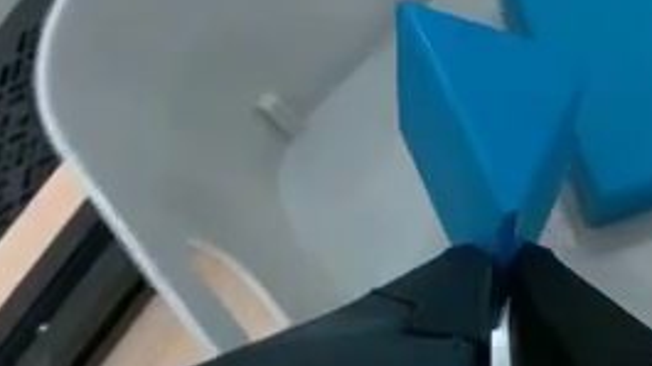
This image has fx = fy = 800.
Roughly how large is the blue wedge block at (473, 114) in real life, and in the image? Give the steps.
Actual size ≈ 2.8 cm
Edge pixels: (440, 220), (500, 32)
Apparent size = √((500 - 440)² + (220 - 32)²) = 197 px
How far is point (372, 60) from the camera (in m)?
0.197
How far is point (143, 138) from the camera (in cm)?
13.6
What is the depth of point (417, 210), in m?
0.185
